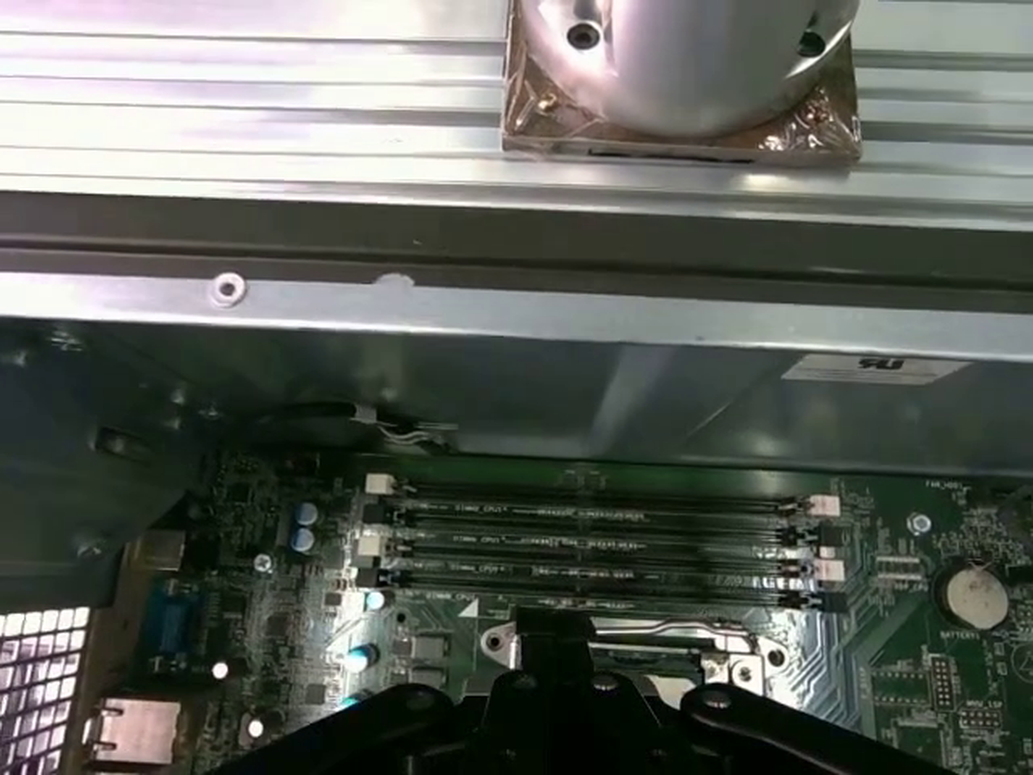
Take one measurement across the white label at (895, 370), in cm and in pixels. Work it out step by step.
True size ≈ 3.1 cm
Edge pixels: (795, 366), (951, 373)
Apparent size = √((951 − 795)² + (373 − 366)²) = 156 px
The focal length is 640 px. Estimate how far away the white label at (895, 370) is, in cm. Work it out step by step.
Depth = focal length × true size / apparent size = 640 × 3.1 / 156 = 12.7 cm
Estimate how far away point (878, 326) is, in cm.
8.6
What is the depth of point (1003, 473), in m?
0.22
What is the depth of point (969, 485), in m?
0.23
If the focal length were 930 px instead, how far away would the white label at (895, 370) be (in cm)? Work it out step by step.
Depth = focal length × true size / apparent size = 930 × 3.1 / 156 = 18.5 cm
